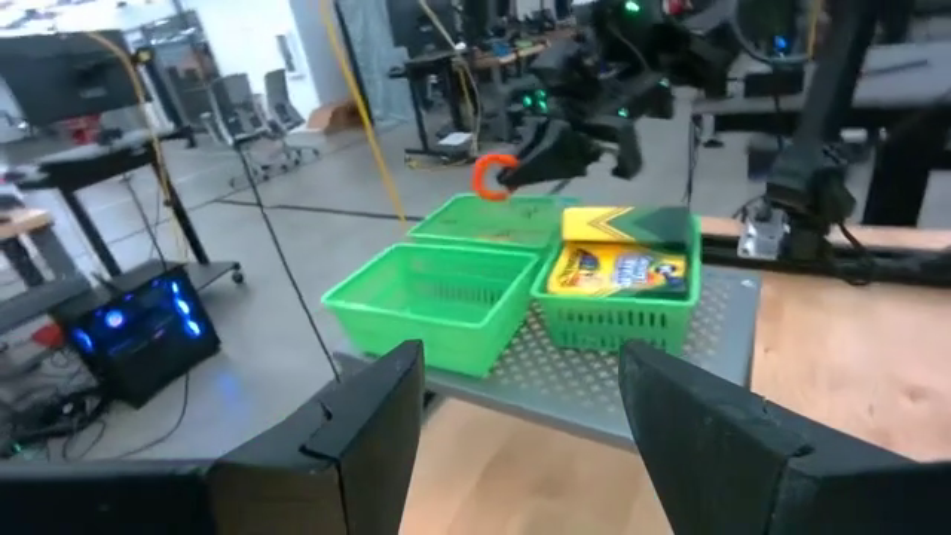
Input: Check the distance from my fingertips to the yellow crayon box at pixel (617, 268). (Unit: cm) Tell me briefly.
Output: Right now, the yellow crayon box at pixel (617, 268) is 28.3 cm from the gripper tips.
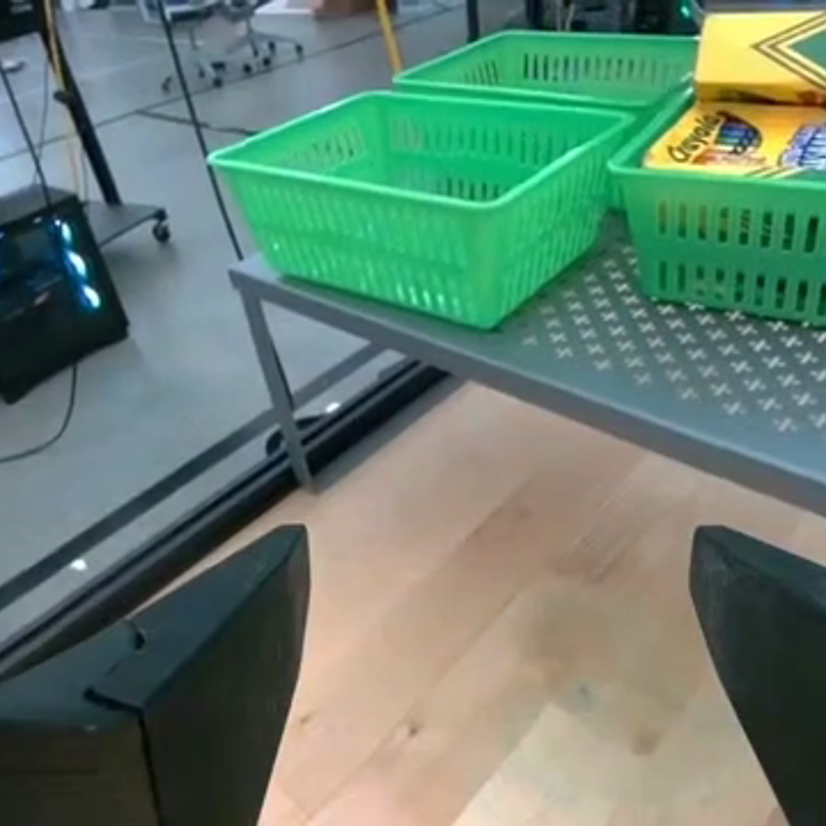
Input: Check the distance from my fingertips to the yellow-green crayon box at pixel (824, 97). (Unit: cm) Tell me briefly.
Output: Right now, the yellow-green crayon box at pixel (824, 97) is 26.1 cm from the gripper tips.
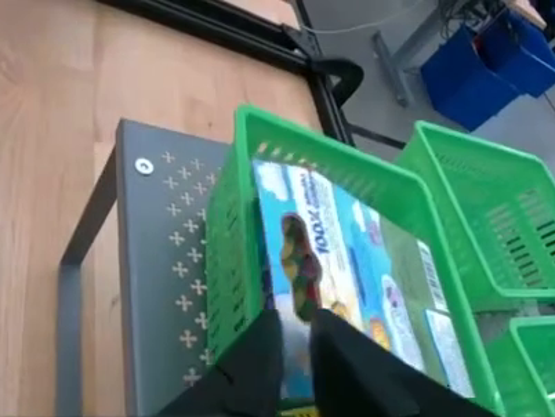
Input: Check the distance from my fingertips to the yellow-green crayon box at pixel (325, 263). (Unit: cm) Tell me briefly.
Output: Right now, the yellow-green crayon box at pixel (325, 263) is 3.6 cm from the gripper tips.
